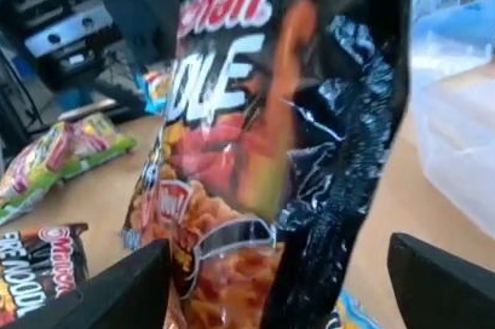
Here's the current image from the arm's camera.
How far left or right, up or down, and forward or back must the fingertips move to reach the dark maroon ramen packet at column 285, row 102?
Answer:
right by 0.0 inches; up by 1.7 inches; back by 0.1 inches
